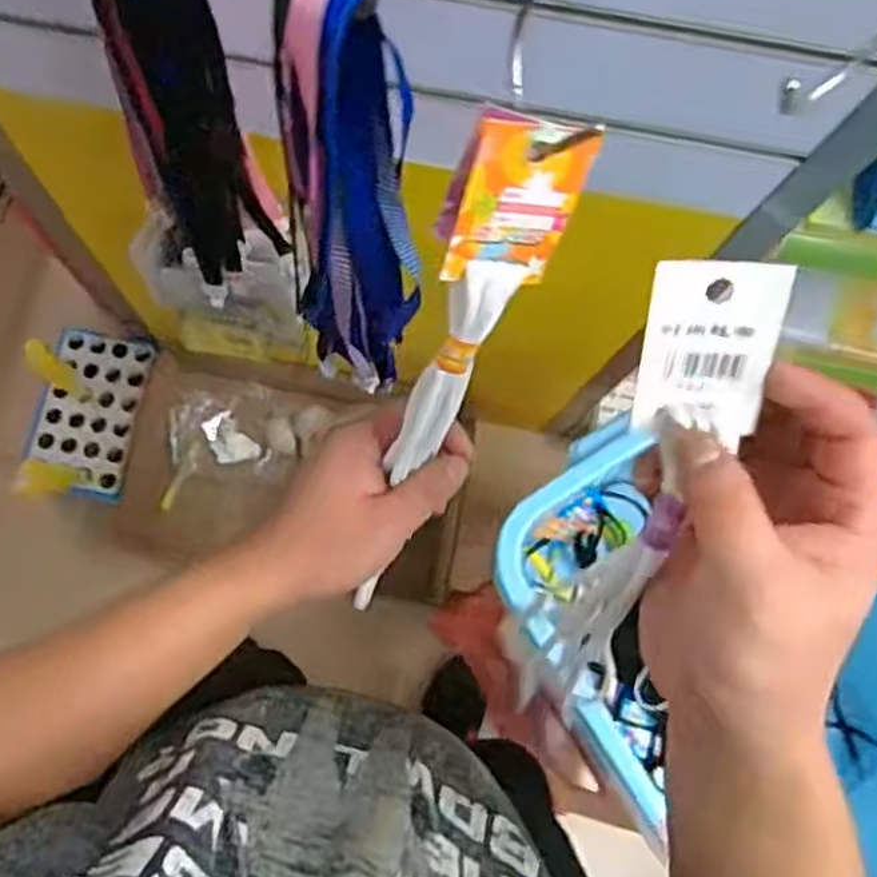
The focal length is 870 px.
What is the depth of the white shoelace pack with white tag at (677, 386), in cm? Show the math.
Edge pixels: (718, 259), (557, 704)
Physical size ≈ 17.1 cm
Apparent size = √((718 − 557)² + (704 − 259)²) = 473 px
Depth = focal length × physical size ÷ apparent size = 870 × 17.1 ÷ 473 = 31.5 cm
